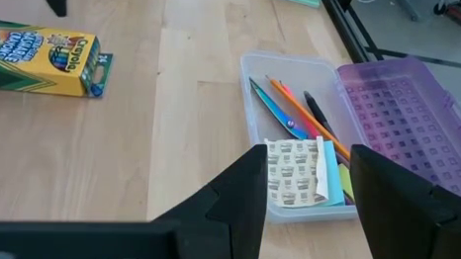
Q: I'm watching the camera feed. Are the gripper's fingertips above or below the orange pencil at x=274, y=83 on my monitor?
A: below
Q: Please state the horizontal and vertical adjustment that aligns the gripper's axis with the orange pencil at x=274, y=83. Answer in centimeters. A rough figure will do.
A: 1 cm left and 7 cm down
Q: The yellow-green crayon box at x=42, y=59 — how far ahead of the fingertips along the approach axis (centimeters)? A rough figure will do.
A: around 20 cm
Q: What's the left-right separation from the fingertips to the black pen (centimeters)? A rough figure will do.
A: 3 cm right
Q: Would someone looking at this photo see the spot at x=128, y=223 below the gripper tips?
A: yes
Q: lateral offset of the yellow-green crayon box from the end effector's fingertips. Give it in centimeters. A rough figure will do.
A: 24 cm left
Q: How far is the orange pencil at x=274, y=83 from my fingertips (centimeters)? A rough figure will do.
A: around 30 cm
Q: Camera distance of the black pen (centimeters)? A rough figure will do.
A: around 40 cm
